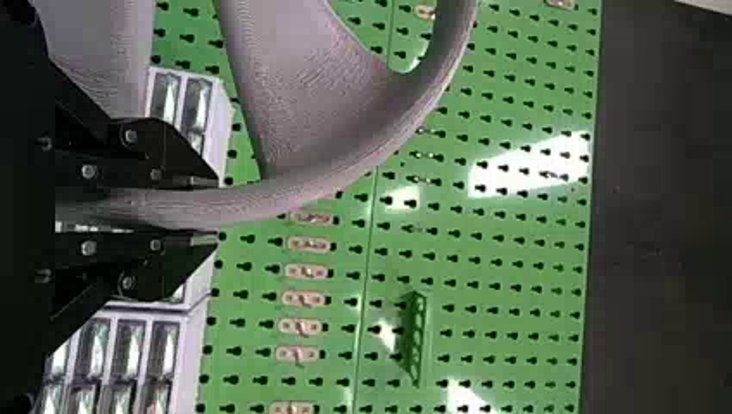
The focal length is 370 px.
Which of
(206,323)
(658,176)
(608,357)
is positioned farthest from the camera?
(658,176)

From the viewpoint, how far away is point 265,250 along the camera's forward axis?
0.66 meters

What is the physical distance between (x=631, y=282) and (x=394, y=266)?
2.053ft

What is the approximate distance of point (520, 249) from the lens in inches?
30.27

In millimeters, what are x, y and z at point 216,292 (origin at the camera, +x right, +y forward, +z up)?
(-265, 651, -144)

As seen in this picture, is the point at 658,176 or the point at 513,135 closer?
the point at 513,135

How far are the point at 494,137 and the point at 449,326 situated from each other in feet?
1.30

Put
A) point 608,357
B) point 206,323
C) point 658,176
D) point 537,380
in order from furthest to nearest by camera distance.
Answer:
point 658,176 > point 608,357 > point 537,380 > point 206,323

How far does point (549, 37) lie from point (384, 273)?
2.066 feet

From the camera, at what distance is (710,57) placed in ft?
3.25

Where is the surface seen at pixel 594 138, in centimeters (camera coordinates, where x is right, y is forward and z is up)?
(54.7, 89.3, 17.4)

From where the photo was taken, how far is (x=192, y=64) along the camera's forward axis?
2.141ft

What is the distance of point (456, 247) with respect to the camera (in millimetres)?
739

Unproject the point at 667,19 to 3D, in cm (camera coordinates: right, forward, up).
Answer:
(77.8, 95.9, 49.7)

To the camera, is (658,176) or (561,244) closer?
(561,244)

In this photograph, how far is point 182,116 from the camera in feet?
1.65

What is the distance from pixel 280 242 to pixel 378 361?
0.944 ft

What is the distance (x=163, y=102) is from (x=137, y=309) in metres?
0.28

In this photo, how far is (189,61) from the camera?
652mm

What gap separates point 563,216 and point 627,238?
250mm

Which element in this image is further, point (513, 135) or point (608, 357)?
point (608, 357)

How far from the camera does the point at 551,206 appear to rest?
0.79 metres

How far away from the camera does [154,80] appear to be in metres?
0.50
